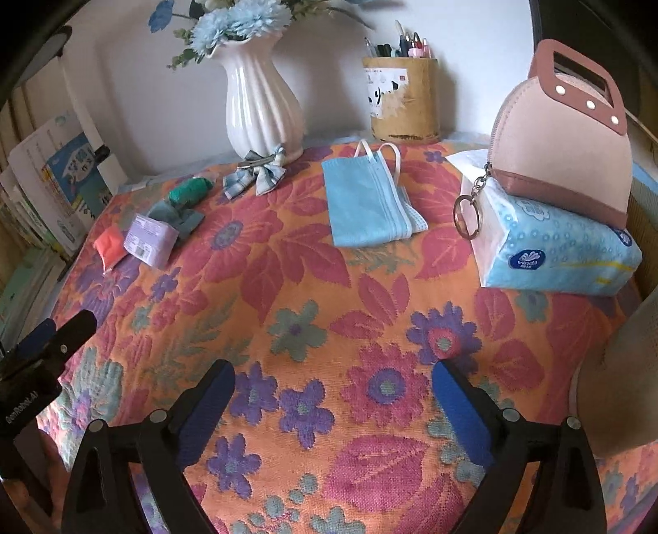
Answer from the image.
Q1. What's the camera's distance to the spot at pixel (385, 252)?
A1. 16.5 centimetres

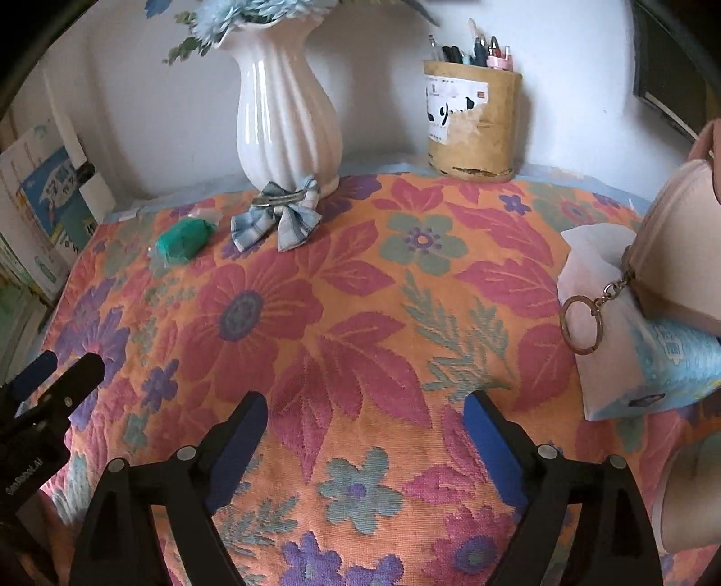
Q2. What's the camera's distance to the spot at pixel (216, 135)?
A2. 26.8 centimetres

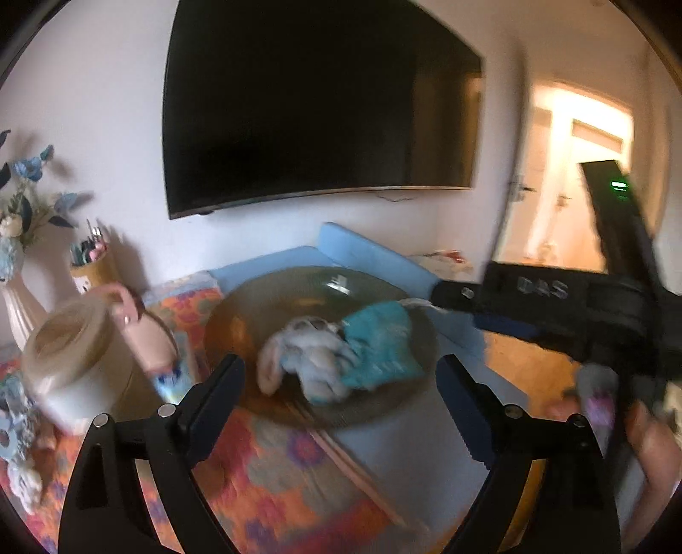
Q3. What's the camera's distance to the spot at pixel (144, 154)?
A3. 32.0 centimetres

